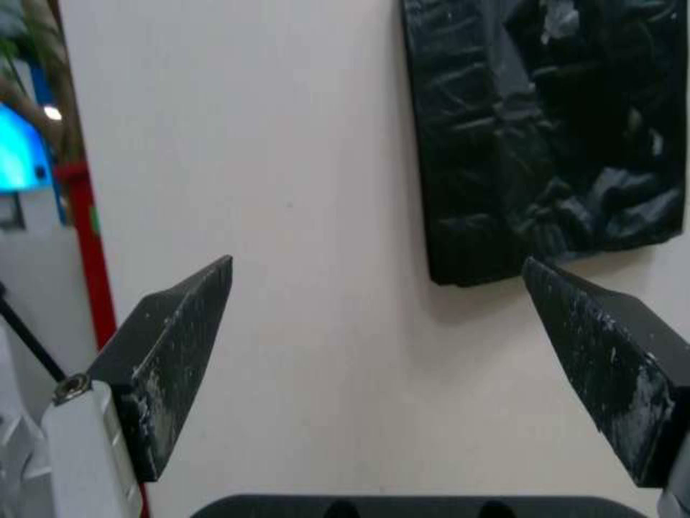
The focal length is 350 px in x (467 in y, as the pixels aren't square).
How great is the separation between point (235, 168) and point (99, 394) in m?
0.422

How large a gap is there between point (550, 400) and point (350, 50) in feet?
1.436

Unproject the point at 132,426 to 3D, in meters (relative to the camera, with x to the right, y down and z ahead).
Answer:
(-0.047, 0.027, 0.076)

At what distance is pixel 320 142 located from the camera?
0.448 meters

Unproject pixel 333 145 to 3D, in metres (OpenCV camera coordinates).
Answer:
(-0.015, -0.109, 0.447)

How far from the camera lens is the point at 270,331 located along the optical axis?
0.502 m

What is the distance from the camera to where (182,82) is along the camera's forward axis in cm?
45.4

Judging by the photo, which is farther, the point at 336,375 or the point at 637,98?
the point at 336,375

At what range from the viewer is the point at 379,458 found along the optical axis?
0.518 metres

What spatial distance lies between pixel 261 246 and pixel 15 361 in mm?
724

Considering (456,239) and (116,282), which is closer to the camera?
(456,239)

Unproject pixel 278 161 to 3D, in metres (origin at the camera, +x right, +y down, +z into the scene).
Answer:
(-0.087, -0.096, 0.458)

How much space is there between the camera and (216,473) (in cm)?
55.2

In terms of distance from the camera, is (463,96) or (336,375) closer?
(463,96)

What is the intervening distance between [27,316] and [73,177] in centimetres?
32.2

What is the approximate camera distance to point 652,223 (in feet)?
1.312

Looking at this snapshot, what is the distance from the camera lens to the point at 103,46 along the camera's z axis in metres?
0.457

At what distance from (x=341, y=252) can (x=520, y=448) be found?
32.8 centimetres

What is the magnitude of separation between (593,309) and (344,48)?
39.8 cm

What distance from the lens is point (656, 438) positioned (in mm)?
71

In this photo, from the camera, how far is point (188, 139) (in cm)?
46.7
